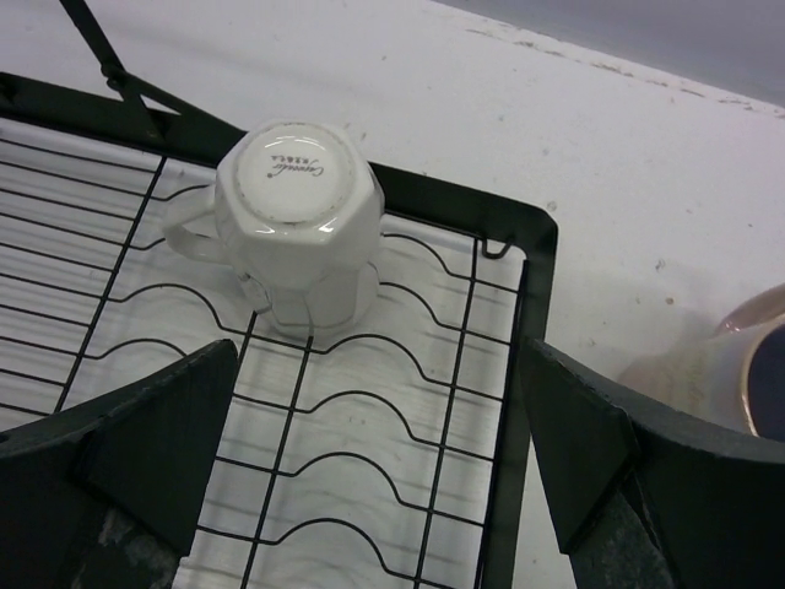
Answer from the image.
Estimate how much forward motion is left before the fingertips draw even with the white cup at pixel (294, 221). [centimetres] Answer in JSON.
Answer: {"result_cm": 6.4}
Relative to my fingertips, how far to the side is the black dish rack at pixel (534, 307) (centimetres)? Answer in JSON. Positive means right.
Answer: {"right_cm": 8.8}
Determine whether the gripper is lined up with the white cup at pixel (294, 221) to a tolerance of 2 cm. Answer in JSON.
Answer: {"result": false}
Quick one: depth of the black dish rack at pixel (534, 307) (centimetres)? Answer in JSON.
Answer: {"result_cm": 28.2}
